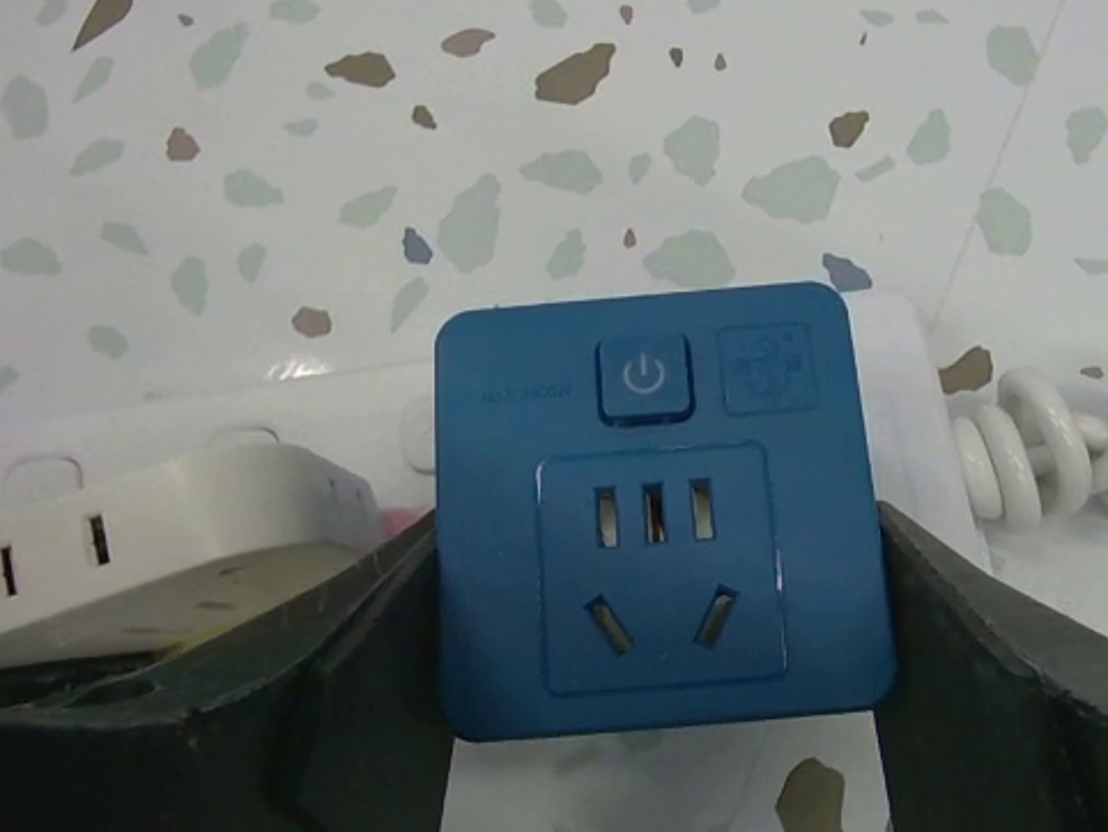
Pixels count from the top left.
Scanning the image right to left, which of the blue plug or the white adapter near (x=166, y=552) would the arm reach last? the white adapter
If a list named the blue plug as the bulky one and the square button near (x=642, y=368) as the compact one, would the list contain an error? no
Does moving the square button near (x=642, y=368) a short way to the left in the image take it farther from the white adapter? no
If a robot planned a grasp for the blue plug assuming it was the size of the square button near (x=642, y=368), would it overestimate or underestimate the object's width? underestimate
